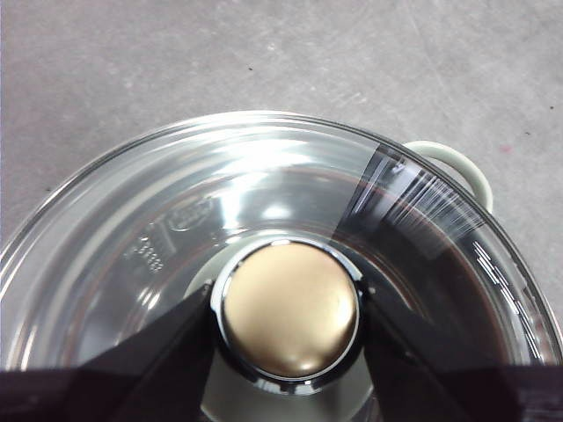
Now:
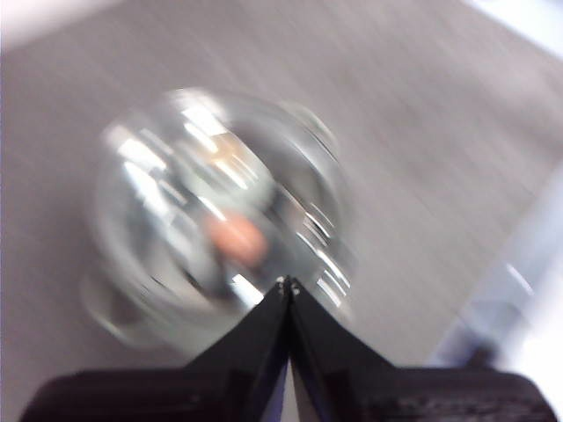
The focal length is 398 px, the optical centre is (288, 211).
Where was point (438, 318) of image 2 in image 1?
out of view
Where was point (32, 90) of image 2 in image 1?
out of view
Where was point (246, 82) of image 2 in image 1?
[310, 70]
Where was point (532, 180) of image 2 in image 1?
out of view
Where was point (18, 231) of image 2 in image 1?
out of view
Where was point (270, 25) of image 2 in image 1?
out of view
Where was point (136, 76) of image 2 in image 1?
[148, 62]
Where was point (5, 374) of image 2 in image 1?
out of view
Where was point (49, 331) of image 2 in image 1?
out of view
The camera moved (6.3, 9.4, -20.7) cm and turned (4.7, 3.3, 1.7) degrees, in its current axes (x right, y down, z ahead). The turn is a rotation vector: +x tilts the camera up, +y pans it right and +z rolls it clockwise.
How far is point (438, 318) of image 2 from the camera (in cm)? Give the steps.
In image 1: out of view, so can't triangulate
Depth ≈ 48.9 cm
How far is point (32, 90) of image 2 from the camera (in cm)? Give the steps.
In image 1: out of view, so can't triangulate
Depth ≈ 58.9 cm
